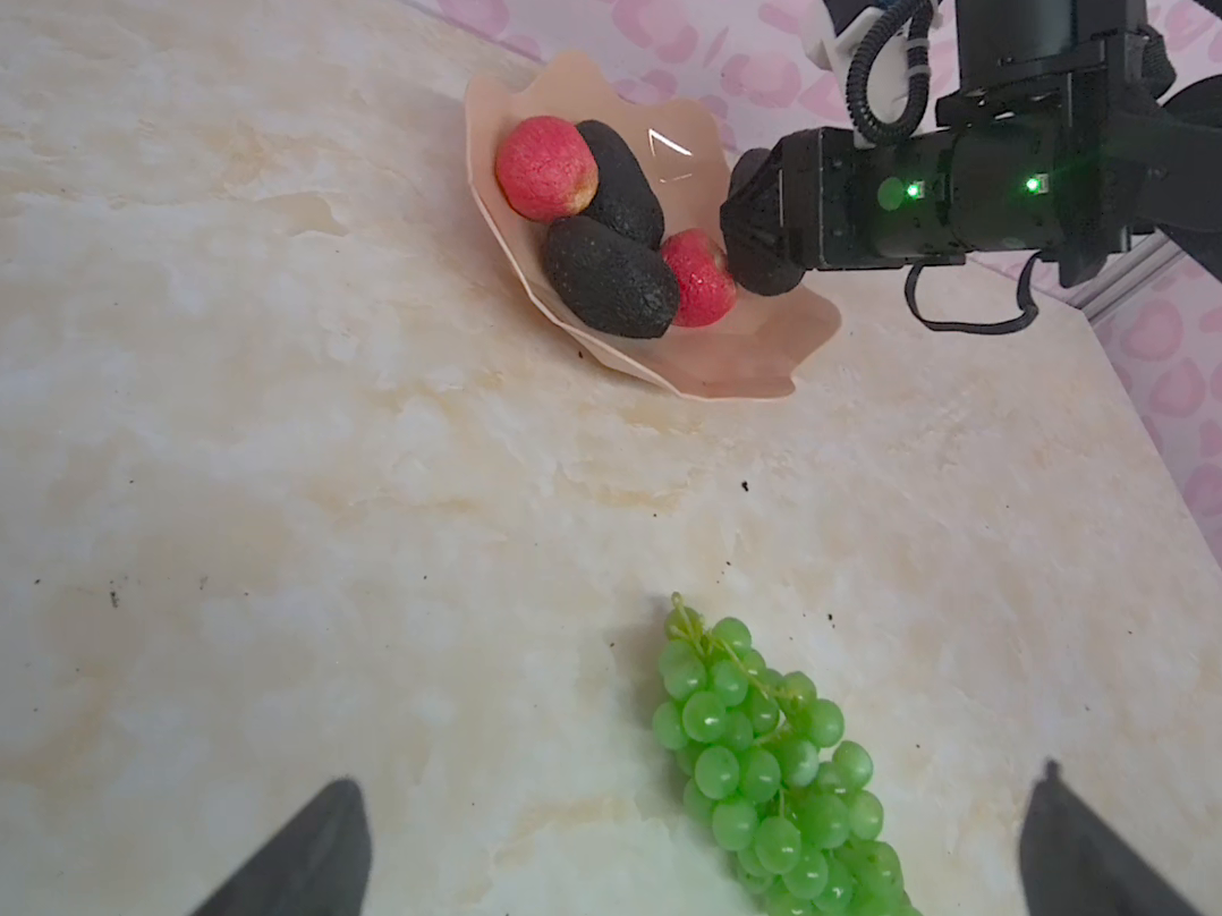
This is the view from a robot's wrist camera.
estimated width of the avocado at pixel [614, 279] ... 51 mm
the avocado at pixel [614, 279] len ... 85 mm
